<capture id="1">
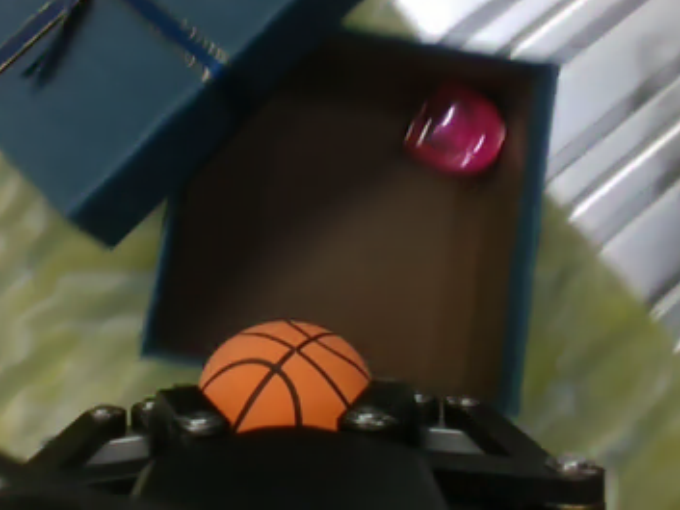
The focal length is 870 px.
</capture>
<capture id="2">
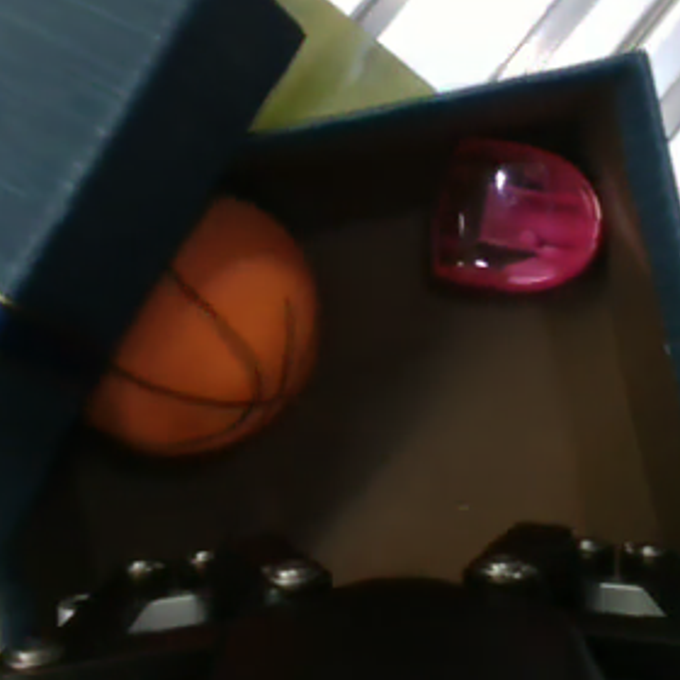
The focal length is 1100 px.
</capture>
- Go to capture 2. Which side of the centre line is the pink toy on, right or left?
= right
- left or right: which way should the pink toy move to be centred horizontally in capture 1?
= left
